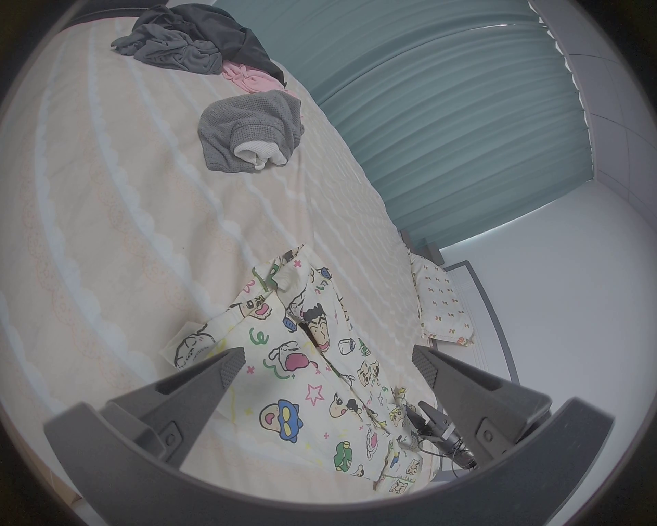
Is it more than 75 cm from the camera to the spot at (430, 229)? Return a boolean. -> True
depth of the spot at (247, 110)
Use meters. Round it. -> 0.18 m
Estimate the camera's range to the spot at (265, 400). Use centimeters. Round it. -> 13 cm
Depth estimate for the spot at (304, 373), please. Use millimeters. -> 173 mm
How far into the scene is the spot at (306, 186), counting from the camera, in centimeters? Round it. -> 35 cm
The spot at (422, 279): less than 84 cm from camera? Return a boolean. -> False
